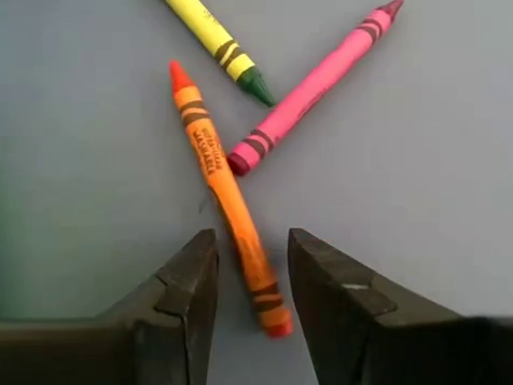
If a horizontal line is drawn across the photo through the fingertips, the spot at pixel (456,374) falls below it.
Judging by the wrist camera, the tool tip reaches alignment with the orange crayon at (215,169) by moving up.
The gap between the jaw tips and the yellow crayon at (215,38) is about 2.7 inches.
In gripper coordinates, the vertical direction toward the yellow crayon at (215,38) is up.
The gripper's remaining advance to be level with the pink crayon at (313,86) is 0.9 inches.
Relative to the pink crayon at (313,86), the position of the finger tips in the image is lower.
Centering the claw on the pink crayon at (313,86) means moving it 0.8 inches right and 1.9 inches up.
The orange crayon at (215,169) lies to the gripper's left.
